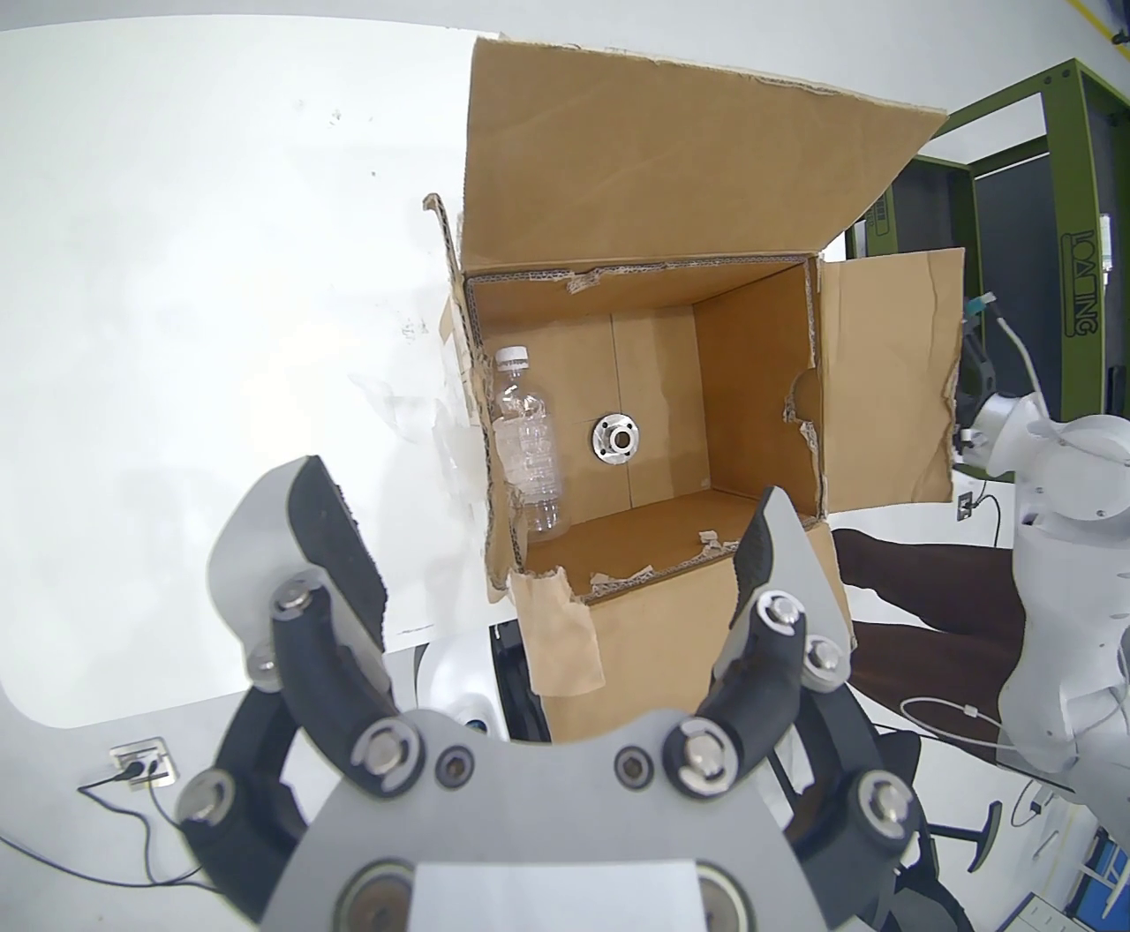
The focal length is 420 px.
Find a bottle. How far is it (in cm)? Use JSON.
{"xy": [523, 425], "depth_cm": 39.7}
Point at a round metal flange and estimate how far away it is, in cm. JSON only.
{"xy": [613, 435], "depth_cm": 46.6}
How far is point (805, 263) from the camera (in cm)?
35.9
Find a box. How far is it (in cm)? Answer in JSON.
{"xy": [649, 214], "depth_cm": 25.1}
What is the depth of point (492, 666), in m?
0.77
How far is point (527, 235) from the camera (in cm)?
24.3
